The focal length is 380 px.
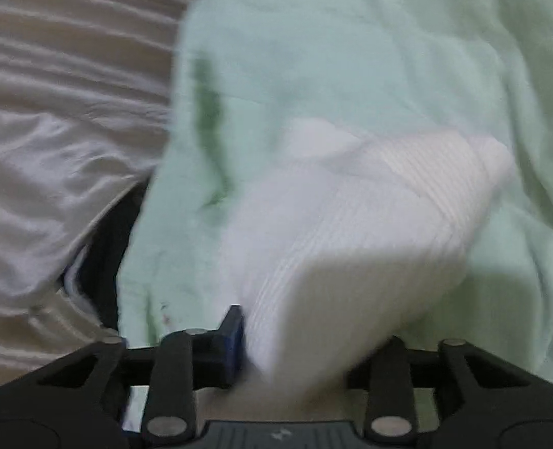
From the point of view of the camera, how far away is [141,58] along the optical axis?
3.509 feet

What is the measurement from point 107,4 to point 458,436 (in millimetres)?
1369

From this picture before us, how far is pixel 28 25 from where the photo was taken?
2.942 ft

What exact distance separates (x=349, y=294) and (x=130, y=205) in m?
0.795

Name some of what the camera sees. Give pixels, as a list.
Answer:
- white ribbed garment (360,220)
- green quilt (483,25)

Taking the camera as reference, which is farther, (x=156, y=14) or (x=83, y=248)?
(x=156, y=14)

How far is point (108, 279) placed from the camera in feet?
2.628

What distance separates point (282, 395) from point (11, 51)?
124.2 centimetres

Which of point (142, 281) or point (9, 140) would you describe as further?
point (9, 140)

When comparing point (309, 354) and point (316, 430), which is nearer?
point (316, 430)

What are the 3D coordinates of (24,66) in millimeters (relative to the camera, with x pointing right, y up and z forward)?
(-734, 455, 870)

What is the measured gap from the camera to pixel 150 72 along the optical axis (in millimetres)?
1078

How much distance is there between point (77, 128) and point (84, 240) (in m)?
0.283

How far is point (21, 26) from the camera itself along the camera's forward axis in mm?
885

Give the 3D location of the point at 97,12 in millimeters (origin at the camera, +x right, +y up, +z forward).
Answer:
(-586, 689, 1010)

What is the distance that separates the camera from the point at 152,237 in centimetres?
49.6

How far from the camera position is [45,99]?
2.873 ft

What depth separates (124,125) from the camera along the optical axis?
3.000 feet
